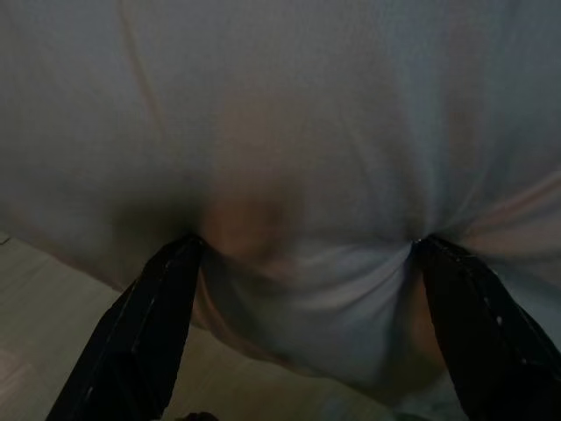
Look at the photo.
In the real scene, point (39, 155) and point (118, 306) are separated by 4 cm, point to point.
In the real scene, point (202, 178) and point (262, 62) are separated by 3 cm, point to point.
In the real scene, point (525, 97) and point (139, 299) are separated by 9 cm, point to point.
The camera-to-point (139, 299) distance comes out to 8 cm.
